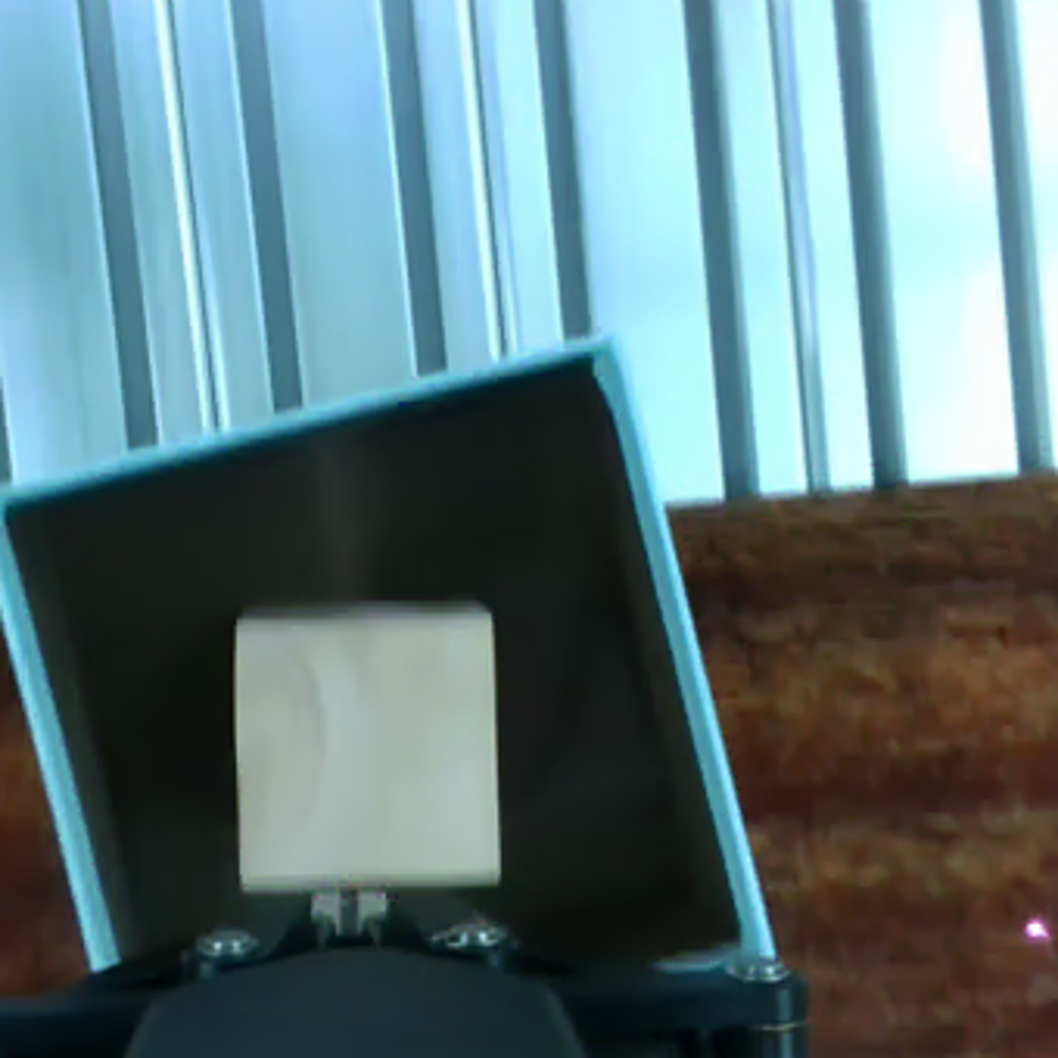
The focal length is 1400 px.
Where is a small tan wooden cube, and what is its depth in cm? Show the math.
Pixel: (365, 679)
Edges: (236, 752), (492, 743)
Apparent span = sqrt((492 - 236)^2 + (752 - 743)^2) = 256 px
Actual span ≈ 5.9 cm
Distance from the camera = focal length * actual span / apparent span = 1400 * 5.9 / 256 = 32.3 cm
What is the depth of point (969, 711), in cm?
38.9
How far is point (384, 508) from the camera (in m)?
0.38
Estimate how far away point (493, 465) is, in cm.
37.4
